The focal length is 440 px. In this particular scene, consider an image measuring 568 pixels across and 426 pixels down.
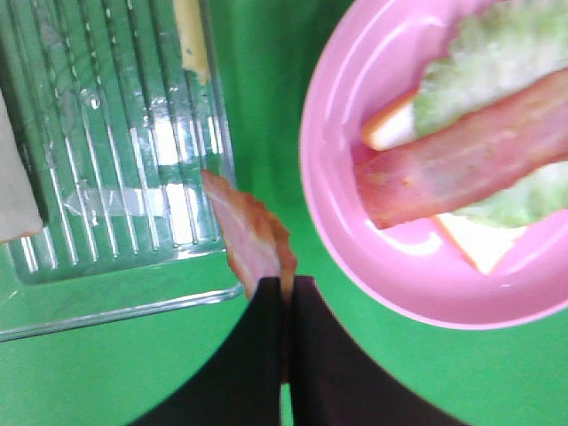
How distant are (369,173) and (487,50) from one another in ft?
0.26

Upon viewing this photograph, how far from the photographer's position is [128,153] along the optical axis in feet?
0.76

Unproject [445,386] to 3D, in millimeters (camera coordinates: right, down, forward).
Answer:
(106, 126, 289)

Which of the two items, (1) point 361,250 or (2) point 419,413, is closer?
(2) point 419,413

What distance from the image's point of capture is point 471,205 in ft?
0.75

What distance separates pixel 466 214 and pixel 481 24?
0.09m

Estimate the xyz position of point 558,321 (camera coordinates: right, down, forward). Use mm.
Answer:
(179, 83, 286)

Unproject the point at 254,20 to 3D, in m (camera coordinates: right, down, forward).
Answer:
(-0.014, -0.086, 0.220)

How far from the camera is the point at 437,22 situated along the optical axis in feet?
0.72

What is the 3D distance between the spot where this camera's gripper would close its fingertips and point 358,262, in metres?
0.12

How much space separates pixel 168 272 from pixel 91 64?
0.12 m

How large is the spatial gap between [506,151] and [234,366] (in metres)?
0.19

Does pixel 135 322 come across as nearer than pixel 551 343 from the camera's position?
Yes

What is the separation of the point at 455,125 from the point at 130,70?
0.531 feet

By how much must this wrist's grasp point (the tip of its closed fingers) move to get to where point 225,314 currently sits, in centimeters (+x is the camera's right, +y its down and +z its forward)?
(-3.3, 4.0, 13.9)

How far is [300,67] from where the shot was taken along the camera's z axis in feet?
0.75

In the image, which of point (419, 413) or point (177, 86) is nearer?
point (419, 413)

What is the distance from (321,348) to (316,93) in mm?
143

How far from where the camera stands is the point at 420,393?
0.29 metres

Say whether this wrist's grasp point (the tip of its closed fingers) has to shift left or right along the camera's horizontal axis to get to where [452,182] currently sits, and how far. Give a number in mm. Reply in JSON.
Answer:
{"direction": "right", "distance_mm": 84}

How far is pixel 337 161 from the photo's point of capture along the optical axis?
234mm

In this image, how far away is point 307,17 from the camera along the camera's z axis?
22.2cm

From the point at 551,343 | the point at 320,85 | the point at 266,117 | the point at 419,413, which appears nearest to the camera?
the point at 419,413

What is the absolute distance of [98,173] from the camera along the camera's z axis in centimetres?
23.2

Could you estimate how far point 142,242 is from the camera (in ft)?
0.80

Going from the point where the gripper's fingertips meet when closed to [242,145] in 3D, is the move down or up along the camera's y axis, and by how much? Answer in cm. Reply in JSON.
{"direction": "up", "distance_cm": 5.7}

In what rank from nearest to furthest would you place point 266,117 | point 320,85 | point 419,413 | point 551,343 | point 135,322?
point 419,413 < point 320,85 < point 266,117 < point 135,322 < point 551,343
